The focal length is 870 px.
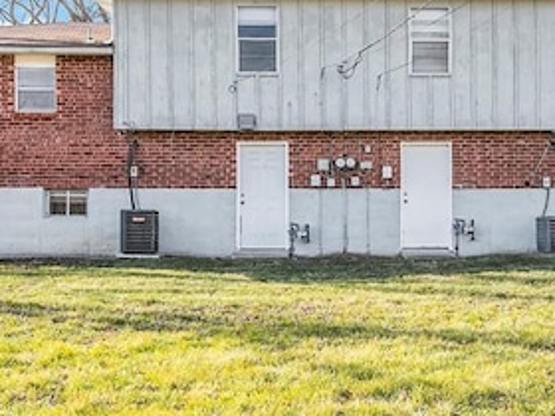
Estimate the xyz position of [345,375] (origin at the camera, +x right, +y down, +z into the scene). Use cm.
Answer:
(46, 111, 587)

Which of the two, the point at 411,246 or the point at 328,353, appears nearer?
the point at 328,353

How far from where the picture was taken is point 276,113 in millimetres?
14543

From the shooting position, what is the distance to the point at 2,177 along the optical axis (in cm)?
1486

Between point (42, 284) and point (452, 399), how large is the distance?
22.8 ft

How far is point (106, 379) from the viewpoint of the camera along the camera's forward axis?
597 centimetres

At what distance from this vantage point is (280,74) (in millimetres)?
14511

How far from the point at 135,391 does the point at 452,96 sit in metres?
10.0

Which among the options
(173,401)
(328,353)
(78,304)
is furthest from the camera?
(78,304)

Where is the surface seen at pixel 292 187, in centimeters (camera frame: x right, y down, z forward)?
(27, -36, 1478)

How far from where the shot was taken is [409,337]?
7108 millimetres

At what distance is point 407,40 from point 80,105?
557 cm

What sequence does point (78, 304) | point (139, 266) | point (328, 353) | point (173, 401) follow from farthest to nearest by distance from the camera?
point (139, 266) → point (78, 304) → point (328, 353) → point (173, 401)

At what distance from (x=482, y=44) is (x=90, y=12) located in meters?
16.6

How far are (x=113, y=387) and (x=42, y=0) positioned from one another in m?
25.0

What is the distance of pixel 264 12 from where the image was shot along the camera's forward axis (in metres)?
14.6

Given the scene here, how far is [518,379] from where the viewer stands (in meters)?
5.62

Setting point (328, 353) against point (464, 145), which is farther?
point (464, 145)

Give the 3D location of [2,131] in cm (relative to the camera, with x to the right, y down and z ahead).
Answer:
(-452, -128, 1482)

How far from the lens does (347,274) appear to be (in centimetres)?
1184

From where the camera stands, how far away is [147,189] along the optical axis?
48.6 ft

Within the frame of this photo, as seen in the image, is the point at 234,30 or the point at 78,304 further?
the point at 234,30

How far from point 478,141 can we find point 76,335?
29.5 ft
